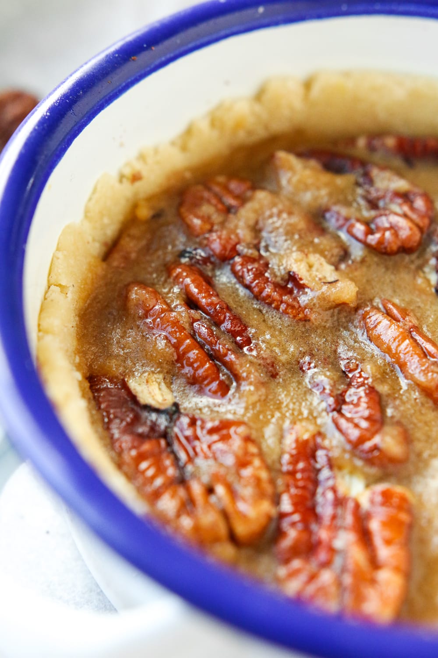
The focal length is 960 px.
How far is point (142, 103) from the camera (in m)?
0.172
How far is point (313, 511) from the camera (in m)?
0.140
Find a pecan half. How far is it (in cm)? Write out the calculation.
Position in the image: (326, 531)
Endpoints: (285, 434), (387, 621)
Size in the image = sqrt((387 - 285)**2 + (621 - 434)**2) = 213 px
Actual size ~ 3.0 cm
Depth = focal length * actual size / size in the image = 960 * 3.0 / 213 = 13.5 cm
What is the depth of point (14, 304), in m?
0.134
